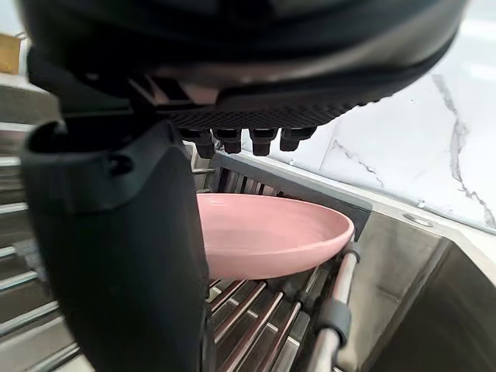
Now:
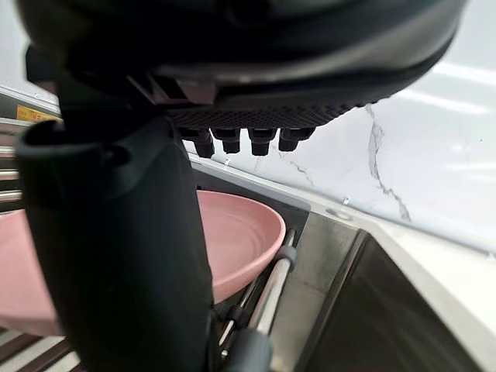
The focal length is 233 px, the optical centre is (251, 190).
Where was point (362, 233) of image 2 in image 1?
[444, 241]
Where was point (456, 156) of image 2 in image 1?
out of view
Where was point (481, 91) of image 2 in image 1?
out of view
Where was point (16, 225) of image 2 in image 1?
hidden
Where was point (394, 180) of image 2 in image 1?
[478, 183]
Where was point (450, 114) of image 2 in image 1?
out of view
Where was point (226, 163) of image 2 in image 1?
[291, 163]
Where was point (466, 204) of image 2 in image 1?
out of view
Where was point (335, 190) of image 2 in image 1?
[409, 192]
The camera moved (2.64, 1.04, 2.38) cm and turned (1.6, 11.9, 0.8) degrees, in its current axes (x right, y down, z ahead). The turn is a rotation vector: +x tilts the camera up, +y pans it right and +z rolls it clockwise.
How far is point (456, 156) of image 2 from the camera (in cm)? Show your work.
Match in image 1: out of view, so can't triangulate
Depth by eye ≈ 31.8 cm
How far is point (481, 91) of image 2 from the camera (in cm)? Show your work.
Match in image 1: out of view, so can't triangulate
Depth by eye ≈ 30.4 cm
